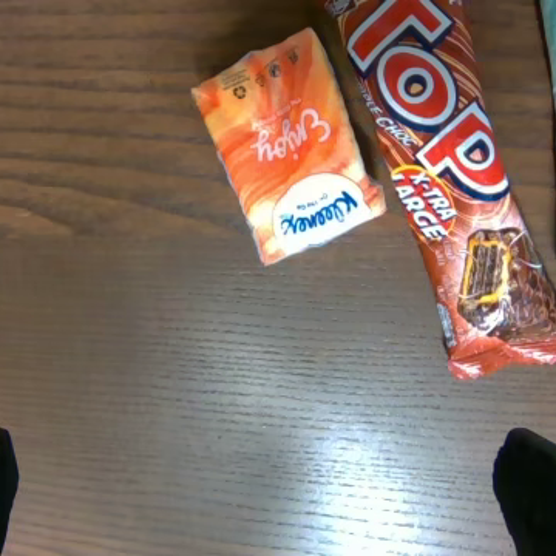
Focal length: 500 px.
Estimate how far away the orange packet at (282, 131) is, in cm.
18.4
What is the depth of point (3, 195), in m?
0.233
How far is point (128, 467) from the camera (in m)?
0.253
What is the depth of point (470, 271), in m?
0.193
